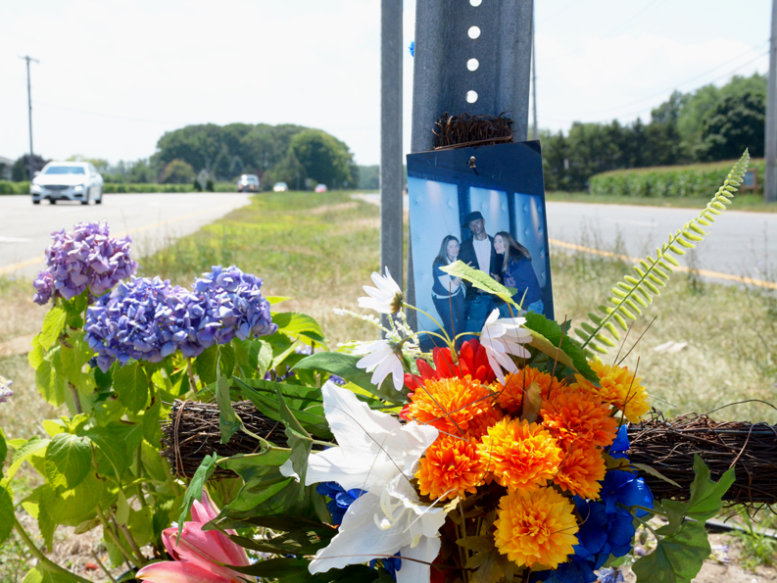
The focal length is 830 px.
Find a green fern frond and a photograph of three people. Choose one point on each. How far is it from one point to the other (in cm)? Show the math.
Green fern frond: at (655, 269), depth: about 60.3 cm
Photograph of three people: at (477, 233), depth: about 62.2 cm
Gap across the image: about 12.8 cm
Depth gap = 62.2 - 60.3 = 1.9 cm
Total distance = sqrt(gap across the image^2 + depth gap^2) = sqrt(12.8^2 + 1.9^2) = 12.9 cm
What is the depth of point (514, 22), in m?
0.634
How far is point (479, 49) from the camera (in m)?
0.636
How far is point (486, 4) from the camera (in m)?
0.635
